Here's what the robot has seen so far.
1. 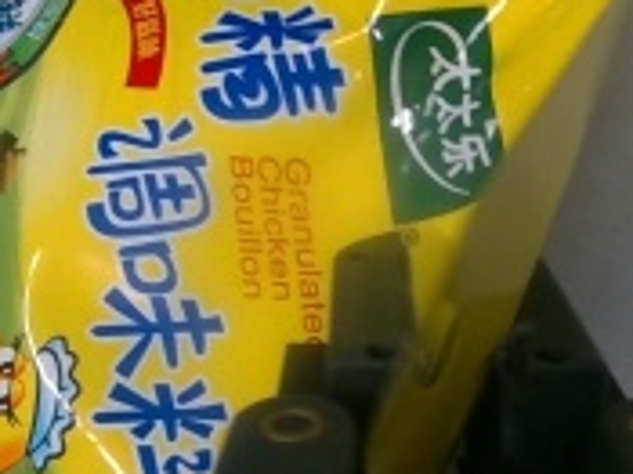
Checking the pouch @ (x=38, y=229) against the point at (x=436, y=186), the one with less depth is the point at (x=436, y=186).
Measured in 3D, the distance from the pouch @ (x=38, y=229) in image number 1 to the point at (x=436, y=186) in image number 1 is 6.5 cm.
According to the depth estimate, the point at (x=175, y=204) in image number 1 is 12.4 cm from the camera.
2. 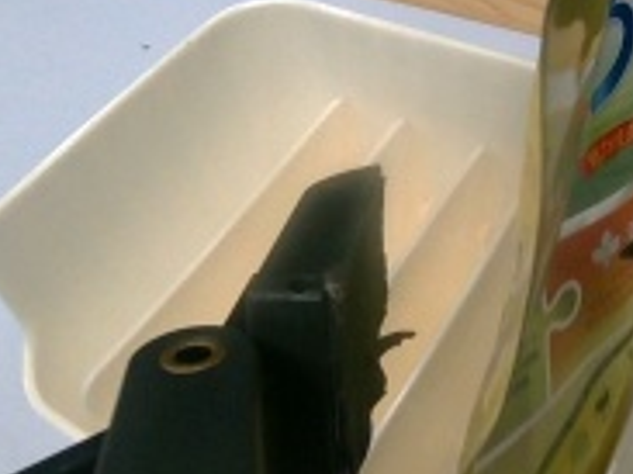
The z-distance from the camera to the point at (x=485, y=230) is 23.6 cm.
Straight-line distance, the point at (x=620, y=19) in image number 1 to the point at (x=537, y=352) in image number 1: 7.2 cm.
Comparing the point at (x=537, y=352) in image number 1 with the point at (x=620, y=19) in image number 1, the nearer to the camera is the point at (x=537, y=352) in image number 1.
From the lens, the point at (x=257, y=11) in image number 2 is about 25.6 cm away.
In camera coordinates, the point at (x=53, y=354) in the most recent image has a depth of 23.7 cm.
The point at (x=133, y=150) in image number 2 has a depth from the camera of 24.4 cm.
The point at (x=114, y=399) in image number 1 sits 11.7 cm from the camera.
